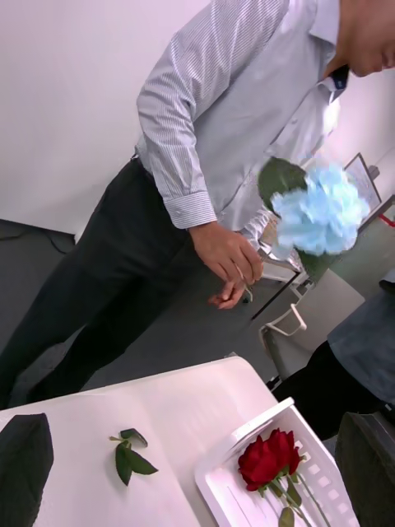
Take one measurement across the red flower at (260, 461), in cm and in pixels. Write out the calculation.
Actual size ~ 11.8 cm
Edge pixels: (239, 471), (294, 446)
Size in the image = sqrt((294 - 239)**2 + (471 - 446)**2) = 60 px
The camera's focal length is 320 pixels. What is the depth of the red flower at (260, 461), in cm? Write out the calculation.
Distance from the camera = focal length * actual size / size in the image = 320 * 11.8 / 60 = 62.9 cm
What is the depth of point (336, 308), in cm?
226.4
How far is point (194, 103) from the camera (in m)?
0.514
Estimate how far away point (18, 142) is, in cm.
142.9
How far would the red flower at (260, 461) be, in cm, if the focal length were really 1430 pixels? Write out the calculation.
Distance from the camera = focal length * actual size / size in the image = 1430 * 11.8 / 60 = 281.2 cm
